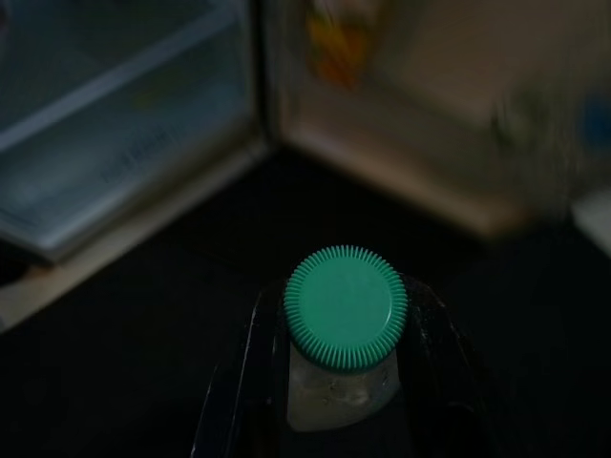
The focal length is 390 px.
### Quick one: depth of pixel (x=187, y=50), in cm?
around 53.8 cm

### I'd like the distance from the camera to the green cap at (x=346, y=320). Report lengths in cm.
around 8.1 cm

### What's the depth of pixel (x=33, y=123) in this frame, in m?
around 0.479 m

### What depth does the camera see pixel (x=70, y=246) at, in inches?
around 26.2 in

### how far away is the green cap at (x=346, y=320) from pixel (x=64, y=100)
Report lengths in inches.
around 21.3 in

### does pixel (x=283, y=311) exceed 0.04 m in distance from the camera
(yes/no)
yes

